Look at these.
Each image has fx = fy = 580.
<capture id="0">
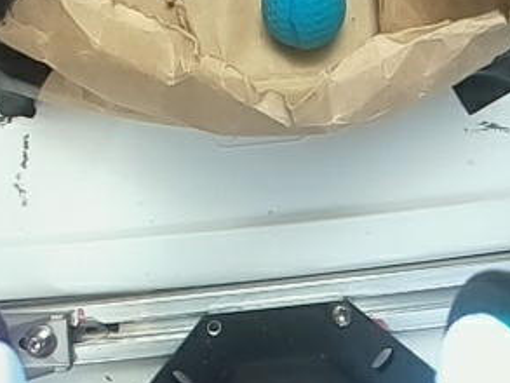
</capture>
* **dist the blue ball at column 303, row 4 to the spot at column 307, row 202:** 9.6 centimetres
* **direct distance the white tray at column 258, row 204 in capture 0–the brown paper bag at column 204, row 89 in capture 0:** 13.2 centimetres
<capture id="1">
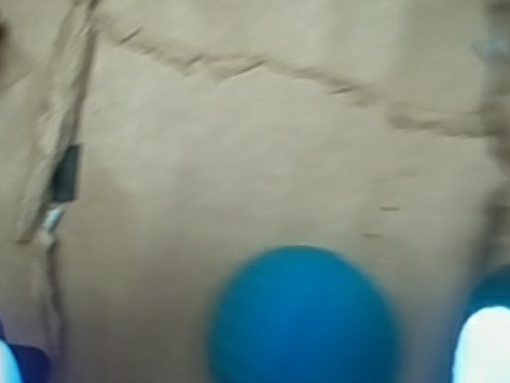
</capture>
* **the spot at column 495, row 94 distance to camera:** 14.3 centimetres
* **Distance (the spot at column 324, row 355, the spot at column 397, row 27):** 8.0 centimetres
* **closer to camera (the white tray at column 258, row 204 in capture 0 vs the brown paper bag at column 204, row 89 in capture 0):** the brown paper bag
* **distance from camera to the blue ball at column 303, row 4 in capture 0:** 25.6 centimetres
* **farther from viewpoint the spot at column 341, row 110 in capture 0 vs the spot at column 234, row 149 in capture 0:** the spot at column 234, row 149 in capture 0
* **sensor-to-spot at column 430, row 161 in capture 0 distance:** 29.3 centimetres
